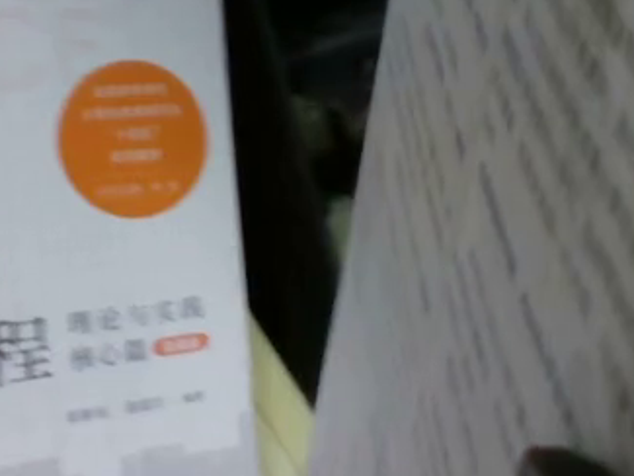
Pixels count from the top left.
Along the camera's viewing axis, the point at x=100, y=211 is 36.8 cm out.
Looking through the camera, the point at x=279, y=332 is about 44.2 cm away.
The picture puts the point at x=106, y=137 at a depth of 37.2 cm.
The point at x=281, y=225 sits 42.3 cm from the camera.
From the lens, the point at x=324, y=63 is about 44.0 cm away.
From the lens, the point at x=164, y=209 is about 38.0 cm away.
